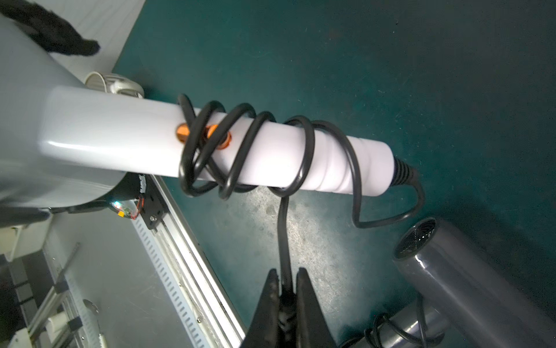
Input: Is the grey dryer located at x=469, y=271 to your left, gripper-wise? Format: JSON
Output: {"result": false}
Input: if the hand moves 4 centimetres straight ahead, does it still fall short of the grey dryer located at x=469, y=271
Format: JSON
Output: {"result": true}
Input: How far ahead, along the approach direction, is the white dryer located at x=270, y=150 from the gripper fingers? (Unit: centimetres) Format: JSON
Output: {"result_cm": 3.0}
